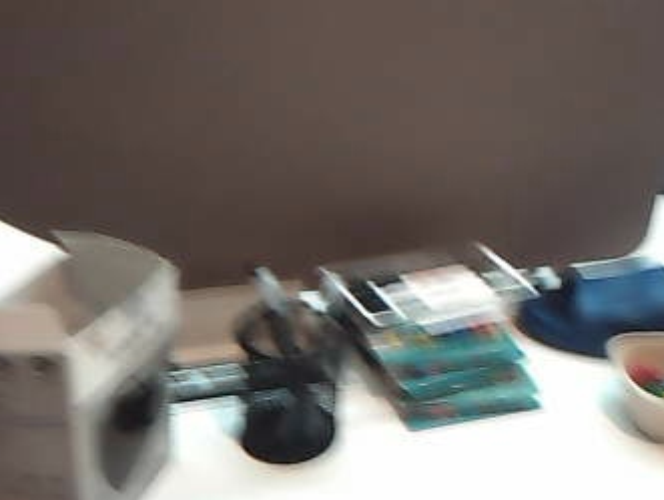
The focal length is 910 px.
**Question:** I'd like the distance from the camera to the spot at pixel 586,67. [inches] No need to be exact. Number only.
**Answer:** 34

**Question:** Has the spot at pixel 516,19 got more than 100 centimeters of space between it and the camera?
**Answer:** No

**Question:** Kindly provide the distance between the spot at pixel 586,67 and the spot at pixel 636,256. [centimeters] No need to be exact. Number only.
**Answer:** 25

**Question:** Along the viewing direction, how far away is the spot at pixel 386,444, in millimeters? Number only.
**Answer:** 732

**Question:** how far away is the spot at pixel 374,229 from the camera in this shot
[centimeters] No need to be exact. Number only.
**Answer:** 89

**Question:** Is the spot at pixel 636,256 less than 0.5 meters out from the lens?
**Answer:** No

